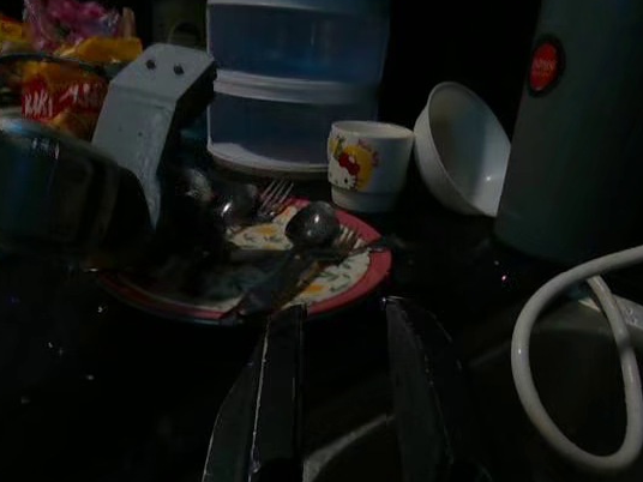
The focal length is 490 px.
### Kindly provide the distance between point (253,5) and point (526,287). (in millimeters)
~407 millimeters

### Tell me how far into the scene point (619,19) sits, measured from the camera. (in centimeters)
~34.2 centimeters

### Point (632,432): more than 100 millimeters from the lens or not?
yes

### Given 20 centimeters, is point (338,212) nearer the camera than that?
no

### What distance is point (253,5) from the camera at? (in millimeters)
~527 millimeters

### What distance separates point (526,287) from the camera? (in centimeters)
~38.9 centimeters

